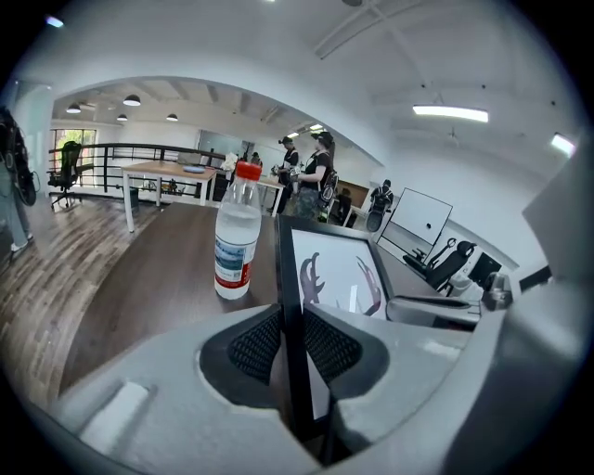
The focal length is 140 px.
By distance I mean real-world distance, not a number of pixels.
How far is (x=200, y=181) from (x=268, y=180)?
1577mm

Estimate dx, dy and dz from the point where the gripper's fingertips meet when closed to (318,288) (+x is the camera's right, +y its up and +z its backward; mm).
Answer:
(17, 2, -21)

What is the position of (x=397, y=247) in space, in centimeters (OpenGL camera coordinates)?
(240.8, -26.2, -280.9)

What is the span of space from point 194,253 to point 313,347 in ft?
1.08

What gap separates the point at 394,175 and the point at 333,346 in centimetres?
413.5

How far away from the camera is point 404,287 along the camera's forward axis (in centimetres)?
46.5

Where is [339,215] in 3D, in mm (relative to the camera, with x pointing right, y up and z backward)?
(1374, 612, -4086)

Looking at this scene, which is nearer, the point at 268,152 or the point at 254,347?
the point at 254,347

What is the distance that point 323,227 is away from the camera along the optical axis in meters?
0.16

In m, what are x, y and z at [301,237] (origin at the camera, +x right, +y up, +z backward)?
(0.008, -0.002, -0.146)

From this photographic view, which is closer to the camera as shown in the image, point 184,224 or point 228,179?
point 184,224

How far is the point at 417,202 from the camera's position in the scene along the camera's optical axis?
2466 mm

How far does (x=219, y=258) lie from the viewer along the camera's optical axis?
0.19 meters

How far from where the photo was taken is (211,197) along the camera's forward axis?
7.172 feet

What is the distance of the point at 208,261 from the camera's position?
0.970 ft

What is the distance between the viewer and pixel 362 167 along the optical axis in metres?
3.65

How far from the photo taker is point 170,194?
2185mm

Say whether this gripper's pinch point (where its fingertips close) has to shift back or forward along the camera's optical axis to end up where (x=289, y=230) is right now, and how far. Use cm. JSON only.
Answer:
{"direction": "forward", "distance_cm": 3.4}

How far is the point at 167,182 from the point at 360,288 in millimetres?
3398

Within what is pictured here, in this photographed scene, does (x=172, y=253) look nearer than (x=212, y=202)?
Yes

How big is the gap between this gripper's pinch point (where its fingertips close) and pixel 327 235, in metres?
0.08

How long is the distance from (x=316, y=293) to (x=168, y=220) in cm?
50.4

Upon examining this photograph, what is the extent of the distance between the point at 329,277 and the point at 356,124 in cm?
353.8

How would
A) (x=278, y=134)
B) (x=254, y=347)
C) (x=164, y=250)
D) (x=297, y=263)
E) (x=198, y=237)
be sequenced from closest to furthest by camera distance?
1. (x=254, y=347)
2. (x=297, y=263)
3. (x=164, y=250)
4. (x=198, y=237)
5. (x=278, y=134)

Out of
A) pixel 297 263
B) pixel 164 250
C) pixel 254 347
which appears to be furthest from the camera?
pixel 164 250

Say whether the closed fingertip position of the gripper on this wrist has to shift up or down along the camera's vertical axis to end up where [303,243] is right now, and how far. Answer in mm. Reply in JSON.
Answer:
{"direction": "up", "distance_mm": 45}

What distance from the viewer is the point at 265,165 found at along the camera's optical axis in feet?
15.57
